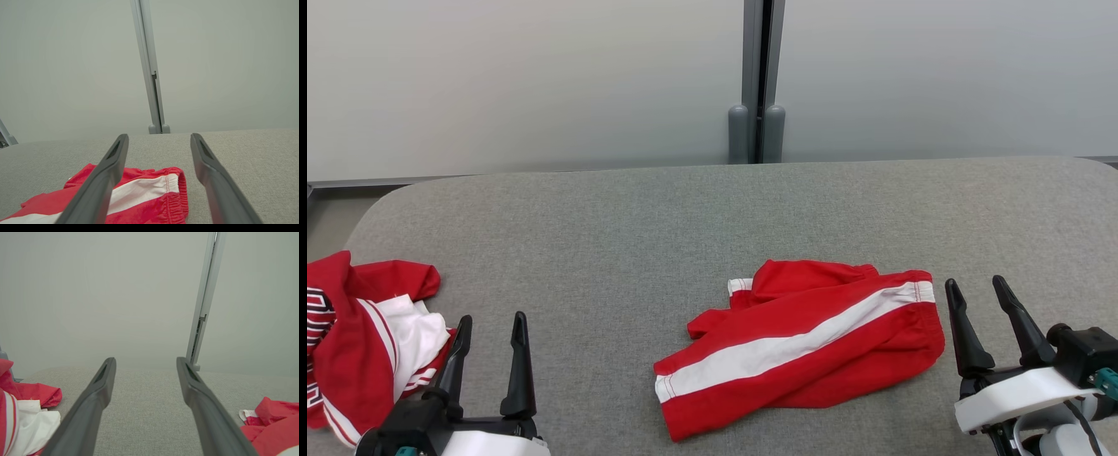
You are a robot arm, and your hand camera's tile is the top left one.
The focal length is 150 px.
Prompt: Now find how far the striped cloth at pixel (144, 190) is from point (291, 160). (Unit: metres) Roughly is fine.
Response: 0.27 m.

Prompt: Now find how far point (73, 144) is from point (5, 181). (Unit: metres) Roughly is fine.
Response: 0.17 m.

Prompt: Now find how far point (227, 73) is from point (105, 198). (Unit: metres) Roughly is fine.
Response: 0.67 m.

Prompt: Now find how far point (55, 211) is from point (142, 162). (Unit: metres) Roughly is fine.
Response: 0.17 m.

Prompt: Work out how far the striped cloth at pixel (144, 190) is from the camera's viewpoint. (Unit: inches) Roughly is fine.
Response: 7 in.

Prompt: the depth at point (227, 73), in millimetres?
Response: 613 mm.

